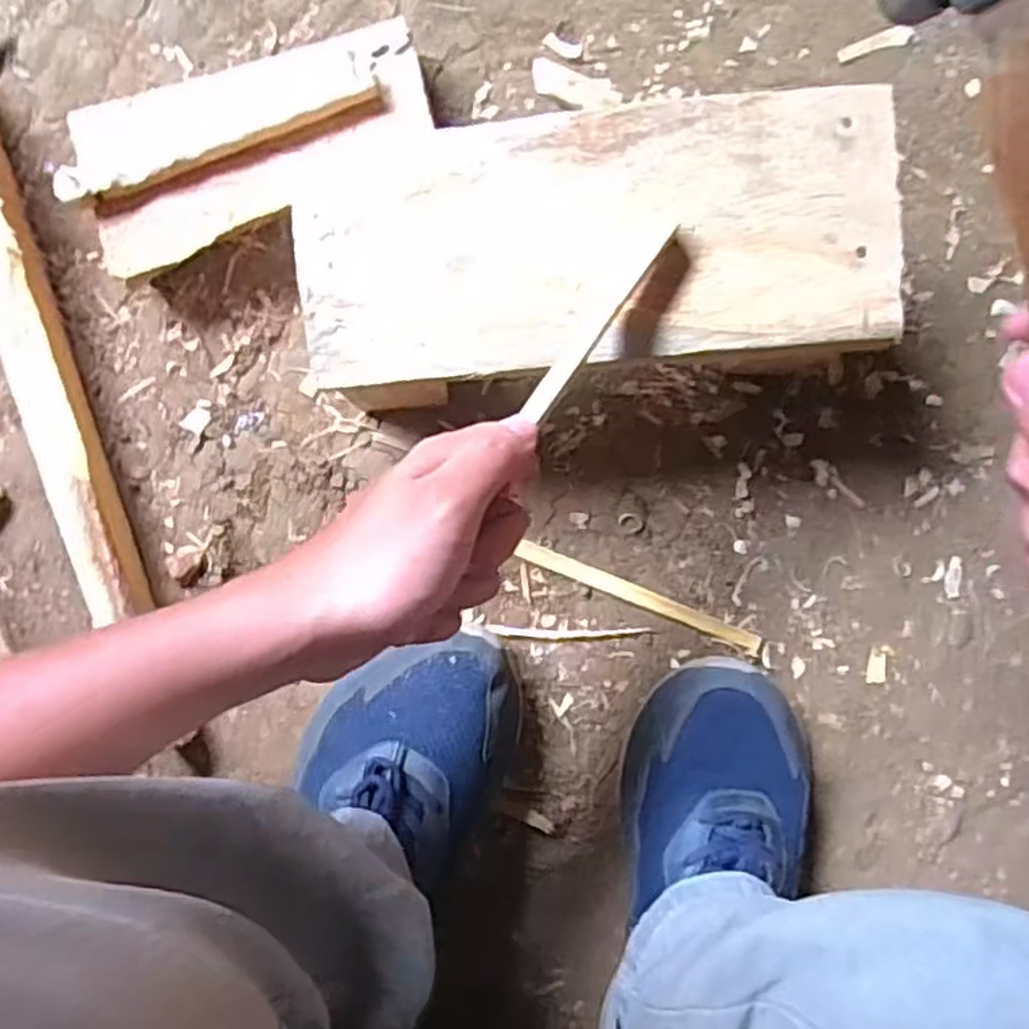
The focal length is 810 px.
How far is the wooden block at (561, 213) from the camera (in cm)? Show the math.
Opposite edges: (299, 282), (903, 209)
True span ≈ 28.0 cm
Span in pixels = √((903 - 299)² + (282 - 209)²) = 608 px
Depth = focal length · true span / span in pixels = 810 · 28.0 / 608 = 37.3 cm
